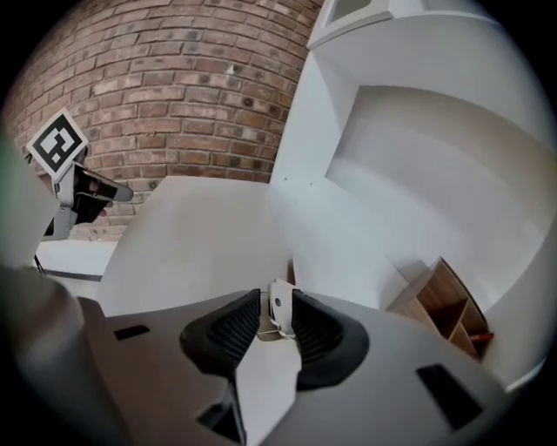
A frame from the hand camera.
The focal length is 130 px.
What is the distance between the camera and the surface at [248, 125]?
1: 42.5 cm
2: 21.7 cm
1
What is the distance between the camera and the surface at [340, 253]?
1: 14.2 cm
2: 26.0 cm
3: 7.7 cm
2
What is the distance between the camera and the surface at [303, 281]?
1: 32.8 cm
2: 18.3 cm
2
What is the distance between the camera and the surface at [255, 163]?
1: 53.3 cm
2: 81.2 cm
3: 35.0 cm
4: 123.7 cm
1
